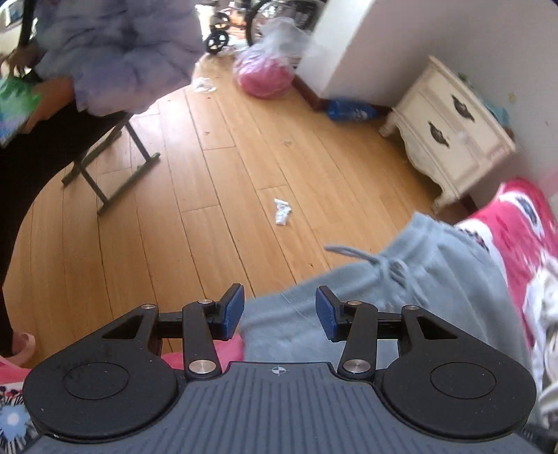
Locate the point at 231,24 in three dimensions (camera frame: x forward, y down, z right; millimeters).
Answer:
(1024, -1064, -249)

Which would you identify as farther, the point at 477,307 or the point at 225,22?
the point at 225,22

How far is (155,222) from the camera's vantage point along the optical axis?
64.5 cm

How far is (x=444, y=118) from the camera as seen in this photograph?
0.861m

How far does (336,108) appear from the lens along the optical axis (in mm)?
1063

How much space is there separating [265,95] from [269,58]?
0.540ft

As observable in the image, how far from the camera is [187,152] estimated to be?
2.560ft

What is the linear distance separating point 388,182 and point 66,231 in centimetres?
116.4

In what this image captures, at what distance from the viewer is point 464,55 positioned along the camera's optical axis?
0.913 m

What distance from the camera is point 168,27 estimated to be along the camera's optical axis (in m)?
0.294

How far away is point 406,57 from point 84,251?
143.9 cm

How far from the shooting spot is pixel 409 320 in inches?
3.27

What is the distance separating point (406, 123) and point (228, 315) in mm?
1238

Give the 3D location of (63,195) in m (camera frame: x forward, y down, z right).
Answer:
(0.579, -0.108, -0.645)

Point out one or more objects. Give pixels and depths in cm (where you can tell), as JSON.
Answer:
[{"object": "cream nightstand", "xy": [450, 129], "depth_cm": 85.5}, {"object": "red patterned bed cover", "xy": [516, 224]}, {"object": "drawstring", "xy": [380, 262], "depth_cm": 23.4}, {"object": "pink bag", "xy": [265, 75], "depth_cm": 94.0}, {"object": "folding stool", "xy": [115, 164], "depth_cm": 68.5}, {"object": "lilac jacket", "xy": [115, 52], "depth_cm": 29.6}]

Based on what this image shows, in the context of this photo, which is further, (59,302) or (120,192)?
(120,192)

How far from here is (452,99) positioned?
0.793m

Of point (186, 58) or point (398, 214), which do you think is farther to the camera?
point (398, 214)
